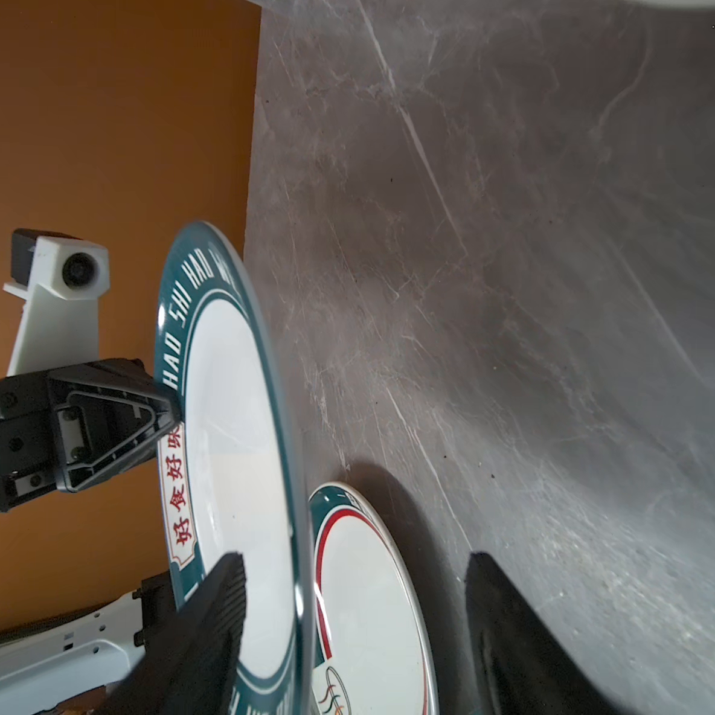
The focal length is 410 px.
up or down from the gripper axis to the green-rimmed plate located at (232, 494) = down
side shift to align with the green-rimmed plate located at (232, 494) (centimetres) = left by 5.4
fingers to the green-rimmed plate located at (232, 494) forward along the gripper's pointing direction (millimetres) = 75
